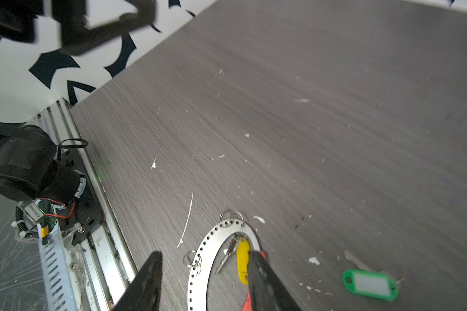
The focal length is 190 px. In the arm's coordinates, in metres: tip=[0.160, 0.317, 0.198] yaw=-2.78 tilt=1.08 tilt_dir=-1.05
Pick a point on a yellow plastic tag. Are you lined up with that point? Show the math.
Yellow plastic tag: at (242, 251)
Spot straight below the gripper: (245, 276)
Error right in the image ≈ 0.000 m
Error up in the image ≈ 0.026 m
Image right, in the arm's axes = (cos(yaw), sin(yaw)) = (cos(-2.78), sin(-2.78)) = (-0.935, -0.354)
Image up, in the arm's axes = (-sin(yaw), cos(yaw)) = (0.354, -0.935)
Move = error right × image right + error up × image up = 0.000 × (-0.935, -0.354) + 0.026 × (0.354, -0.935) = (0.009, -0.024) m
Target = tip + move = (0.160, 0.317) + (0.009, -0.024) = (0.169, 0.293) m
Length of the move = √(0.009² + (-0.024)²) = 0.026 m
Lined up (within 0.02 m)? 0.026 ≥ 0.02, so no
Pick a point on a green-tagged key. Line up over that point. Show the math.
Green-tagged key: at (366, 283)
Spot straight below the gripper: (245, 276)
Error right in the image ≈ 0.130 m
Error up in the image ≈ -0.009 m
Image right, in the arm's axes = (cos(yaw), sin(yaw)) = (cos(-2.78), sin(-2.78)) = (-0.935, -0.354)
Image up, in the arm's axes = (-sin(yaw), cos(yaw)) = (0.354, -0.935)
Move = error right × image right + error up × image up = 0.130 × (-0.935, -0.354) + (-0.009) × (0.354, -0.935) = (-0.125, -0.038) m
Target = tip + move = (0.160, 0.317) + (-0.125, -0.038) = (0.035, 0.279) m
Length of the move = √((-0.125)² + (-0.038)²) = 0.131 m
Lined up already (within 0.02 m)? 0.131 ≥ 0.02, so no
